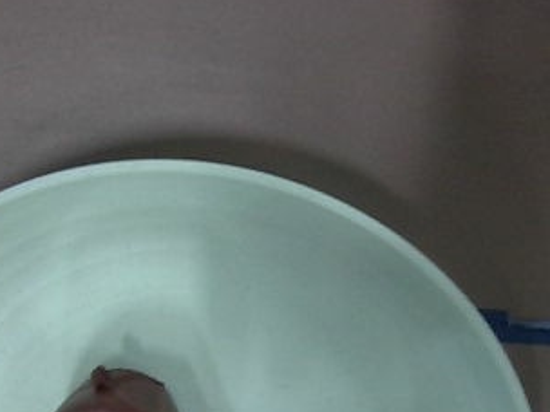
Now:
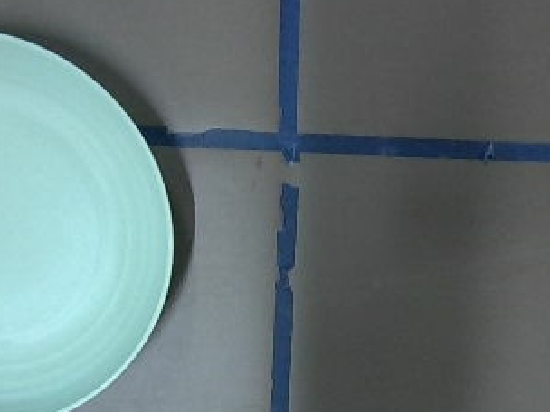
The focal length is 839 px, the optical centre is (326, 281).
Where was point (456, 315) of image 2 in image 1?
out of view
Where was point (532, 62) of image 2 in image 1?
out of view
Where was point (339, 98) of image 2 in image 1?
out of view
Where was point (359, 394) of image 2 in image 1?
out of view
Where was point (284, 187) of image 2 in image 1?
out of view
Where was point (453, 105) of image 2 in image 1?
out of view
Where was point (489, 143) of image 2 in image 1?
out of view
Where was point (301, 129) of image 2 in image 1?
out of view
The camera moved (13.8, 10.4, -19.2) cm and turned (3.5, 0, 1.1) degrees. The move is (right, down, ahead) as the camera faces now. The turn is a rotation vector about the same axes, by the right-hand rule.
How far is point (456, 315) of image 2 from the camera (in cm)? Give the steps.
Match in image 1: out of view, so can't triangulate
Estimated depth ~ 46.4 cm
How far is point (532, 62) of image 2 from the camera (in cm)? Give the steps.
Match in image 1: out of view, so can't triangulate
Estimated depth ~ 44.1 cm
